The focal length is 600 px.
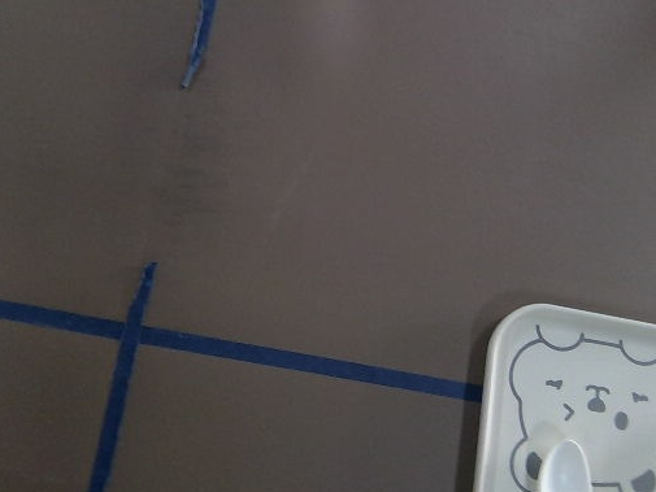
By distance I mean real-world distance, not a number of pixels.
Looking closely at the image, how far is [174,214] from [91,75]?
0.098 meters

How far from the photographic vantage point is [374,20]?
0.391 meters

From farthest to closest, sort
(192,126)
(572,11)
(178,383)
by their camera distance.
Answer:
(572,11), (192,126), (178,383)

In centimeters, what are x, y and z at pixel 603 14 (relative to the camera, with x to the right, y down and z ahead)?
(19.0, -16.0, 41.0)

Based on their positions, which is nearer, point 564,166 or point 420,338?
point 420,338

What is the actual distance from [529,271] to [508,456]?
11.1 centimetres

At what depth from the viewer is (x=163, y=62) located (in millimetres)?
369

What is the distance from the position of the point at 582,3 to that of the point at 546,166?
0.124 meters

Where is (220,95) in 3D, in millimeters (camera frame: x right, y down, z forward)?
(-66, -92, 371)

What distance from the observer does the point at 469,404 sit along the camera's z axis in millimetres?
354

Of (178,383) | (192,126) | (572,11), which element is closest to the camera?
(178,383)

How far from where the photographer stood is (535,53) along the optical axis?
0.399 m

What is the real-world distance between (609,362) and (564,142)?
0.470 feet

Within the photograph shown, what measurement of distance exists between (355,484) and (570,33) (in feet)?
1.061

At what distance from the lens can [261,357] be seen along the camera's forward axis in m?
0.347

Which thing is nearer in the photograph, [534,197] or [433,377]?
[433,377]

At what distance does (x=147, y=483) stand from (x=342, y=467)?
0.348 feet

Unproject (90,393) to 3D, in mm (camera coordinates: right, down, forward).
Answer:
(-130, 81, 335)

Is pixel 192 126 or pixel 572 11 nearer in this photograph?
pixel 192 126

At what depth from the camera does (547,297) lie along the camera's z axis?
14.59 inches

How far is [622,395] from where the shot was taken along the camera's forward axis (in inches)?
14.34

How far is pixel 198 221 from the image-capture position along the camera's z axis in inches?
14.04

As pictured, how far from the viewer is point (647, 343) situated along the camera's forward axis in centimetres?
37.2
